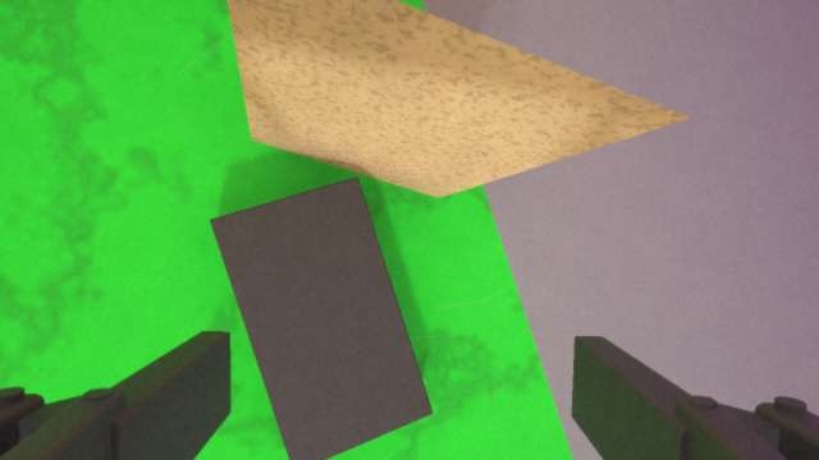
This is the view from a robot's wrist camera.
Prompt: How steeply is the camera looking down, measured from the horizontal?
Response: 75°

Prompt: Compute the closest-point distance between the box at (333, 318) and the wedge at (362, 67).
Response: 0.3 in

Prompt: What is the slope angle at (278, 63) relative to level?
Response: 90°

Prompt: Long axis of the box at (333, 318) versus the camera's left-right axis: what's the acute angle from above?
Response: 72°

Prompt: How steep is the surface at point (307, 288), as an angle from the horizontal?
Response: 0°

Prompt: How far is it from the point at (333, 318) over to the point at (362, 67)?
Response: 5.5 in

